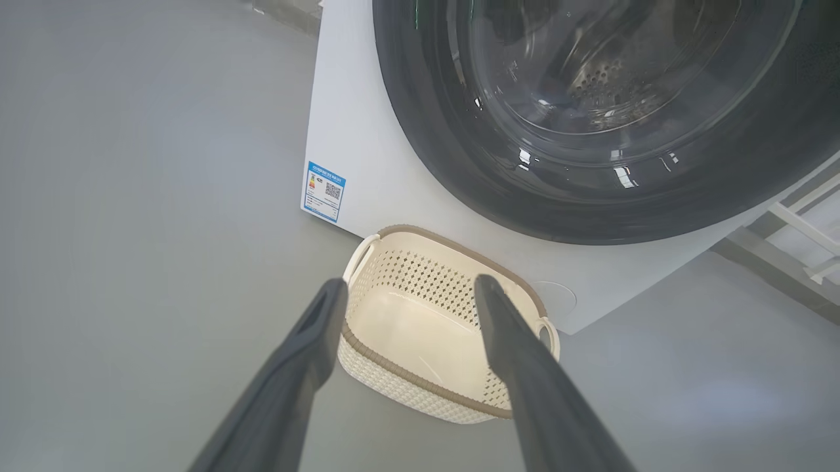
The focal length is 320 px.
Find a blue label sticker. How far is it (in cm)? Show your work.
Pixel: (324, 191)
Endpoints: (305, 188), (342, 196)
Apparent span = sqrt((342 - 305)^2 + (196 - 188)^2) = 38 px
True span ≈ 6.5 cm
Distance = focal length * true span / apparent span = 320 * 6.5 / 38 = 54.7 cm
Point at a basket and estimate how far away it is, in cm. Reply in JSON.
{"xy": [420, 387], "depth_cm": 32.4}
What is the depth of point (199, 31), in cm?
76.4
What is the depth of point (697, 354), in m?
0.738
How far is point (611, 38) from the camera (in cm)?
32.3
